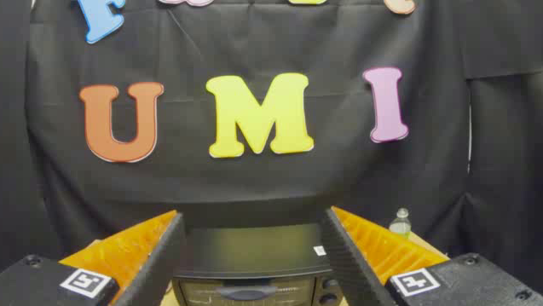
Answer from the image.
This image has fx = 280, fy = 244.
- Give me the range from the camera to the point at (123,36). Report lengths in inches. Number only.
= 31.2
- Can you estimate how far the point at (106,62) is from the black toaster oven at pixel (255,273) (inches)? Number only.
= 34.9
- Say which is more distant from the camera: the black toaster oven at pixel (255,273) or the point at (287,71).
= point at (287,71)
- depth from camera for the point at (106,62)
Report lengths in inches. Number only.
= 31.2
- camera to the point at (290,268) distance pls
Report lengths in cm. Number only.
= 49.5
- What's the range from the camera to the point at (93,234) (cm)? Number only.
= 83.6
